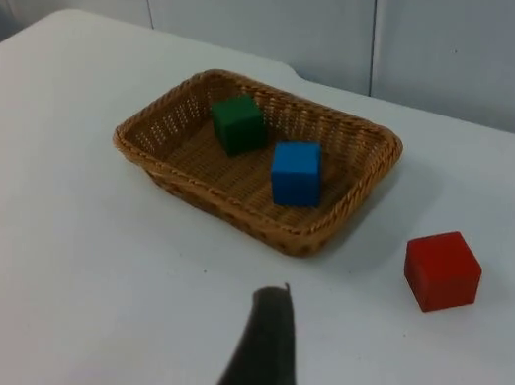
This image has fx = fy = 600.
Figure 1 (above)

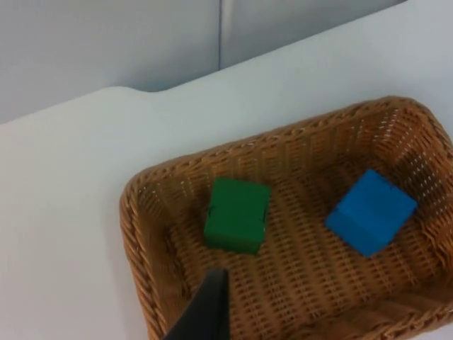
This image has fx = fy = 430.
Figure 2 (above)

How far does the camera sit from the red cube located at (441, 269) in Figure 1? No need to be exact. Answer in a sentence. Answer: The image puts the red cube located at (441, 269) in Figure 1 at a depth of 531 mm.
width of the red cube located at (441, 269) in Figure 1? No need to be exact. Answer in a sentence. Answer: The red cube located at (441, 269) in Figure 1 has a width of 67 mm.
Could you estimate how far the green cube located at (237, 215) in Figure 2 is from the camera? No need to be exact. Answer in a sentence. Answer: As far as I can tell, the green cube located at (237, 215) in Figure 2 is 355 mm from the camera.
